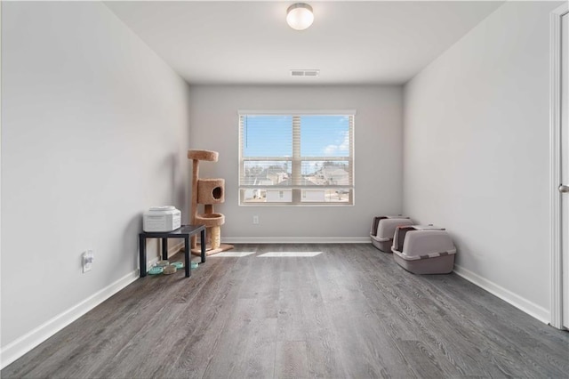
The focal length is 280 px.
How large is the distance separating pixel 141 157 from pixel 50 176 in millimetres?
1125

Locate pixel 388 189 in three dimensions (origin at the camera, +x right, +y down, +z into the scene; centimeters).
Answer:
(161, -1, 426)

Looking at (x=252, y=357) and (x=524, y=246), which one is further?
(x=524, y=246)

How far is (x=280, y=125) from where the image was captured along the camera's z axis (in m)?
4.29

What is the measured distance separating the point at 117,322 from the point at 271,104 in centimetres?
333

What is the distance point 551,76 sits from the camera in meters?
1.84

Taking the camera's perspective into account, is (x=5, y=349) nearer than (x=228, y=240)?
Yes

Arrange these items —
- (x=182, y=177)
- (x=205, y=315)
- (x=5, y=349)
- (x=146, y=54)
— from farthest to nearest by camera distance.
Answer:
1. (x=182, y=177)
2. (x=146, y=54)
3. (x=205, y=315)
4. (x=5, y=349)

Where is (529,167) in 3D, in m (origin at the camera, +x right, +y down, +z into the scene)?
(1.79, -0.16, 2.03)

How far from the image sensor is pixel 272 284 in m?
2.57

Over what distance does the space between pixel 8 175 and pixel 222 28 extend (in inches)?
80.1

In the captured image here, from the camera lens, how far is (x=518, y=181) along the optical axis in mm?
2115

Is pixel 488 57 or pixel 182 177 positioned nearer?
pixel 488 57

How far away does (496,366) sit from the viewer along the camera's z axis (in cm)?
142

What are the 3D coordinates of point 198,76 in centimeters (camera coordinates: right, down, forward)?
(-118, -156, 381)

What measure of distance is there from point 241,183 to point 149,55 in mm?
2033

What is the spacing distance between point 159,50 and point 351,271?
3.17m

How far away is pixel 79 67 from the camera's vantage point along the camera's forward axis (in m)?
1.99

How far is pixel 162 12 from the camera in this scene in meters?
2.37

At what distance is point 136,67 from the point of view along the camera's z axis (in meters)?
2.73

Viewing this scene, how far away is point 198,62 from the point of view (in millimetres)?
3377

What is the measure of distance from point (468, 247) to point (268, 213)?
2561 mm

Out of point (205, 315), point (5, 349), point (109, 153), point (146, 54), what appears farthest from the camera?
point (146, 54)
